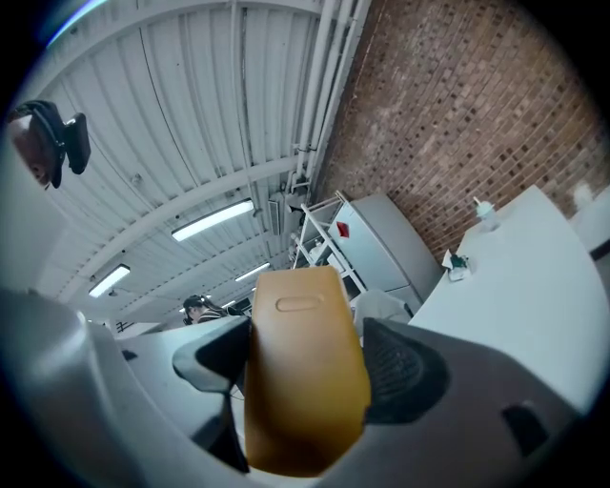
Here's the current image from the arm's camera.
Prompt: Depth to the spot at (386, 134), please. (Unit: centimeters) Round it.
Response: Estimated at 112 centimeters.

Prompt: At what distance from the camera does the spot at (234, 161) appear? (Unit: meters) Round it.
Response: I'd estimate 1.75 meters.

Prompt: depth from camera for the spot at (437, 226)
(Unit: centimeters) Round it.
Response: Somewhere near 111 centimeters.

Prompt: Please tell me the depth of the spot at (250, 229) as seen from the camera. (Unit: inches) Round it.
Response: Roughly 130 inches.

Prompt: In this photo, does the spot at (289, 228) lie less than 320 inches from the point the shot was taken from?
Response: Yes

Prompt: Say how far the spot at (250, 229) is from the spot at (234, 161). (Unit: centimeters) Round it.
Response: roughly 176 centimeters

